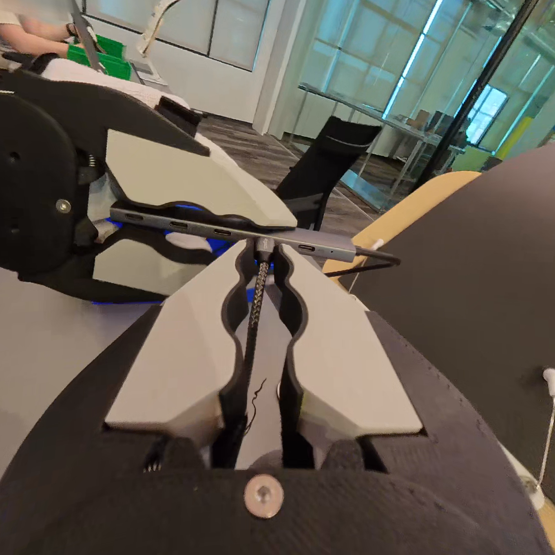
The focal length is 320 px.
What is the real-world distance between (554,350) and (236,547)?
1.086 ft

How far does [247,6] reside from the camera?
4.349m

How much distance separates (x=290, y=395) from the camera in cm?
7.5

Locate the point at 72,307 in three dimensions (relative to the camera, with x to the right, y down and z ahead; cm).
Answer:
(-28.7, 4.3, 42.6)

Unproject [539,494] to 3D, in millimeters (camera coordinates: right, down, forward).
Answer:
(181, 152, 229)

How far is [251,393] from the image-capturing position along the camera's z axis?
1.368 feet

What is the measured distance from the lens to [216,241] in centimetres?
48.8

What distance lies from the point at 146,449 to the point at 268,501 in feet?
0.080

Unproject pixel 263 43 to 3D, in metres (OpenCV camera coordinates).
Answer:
(-0.231, -3.427, 4.680)

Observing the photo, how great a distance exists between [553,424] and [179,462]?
1.009 ft

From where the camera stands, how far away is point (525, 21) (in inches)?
52.51

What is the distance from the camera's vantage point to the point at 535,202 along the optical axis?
0.354 m

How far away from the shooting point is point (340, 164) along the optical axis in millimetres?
1409

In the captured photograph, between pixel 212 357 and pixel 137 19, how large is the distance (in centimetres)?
534.8

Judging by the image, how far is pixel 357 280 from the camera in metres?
0.365

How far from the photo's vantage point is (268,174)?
360.0 centimetres

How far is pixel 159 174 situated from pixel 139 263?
0.144 ft
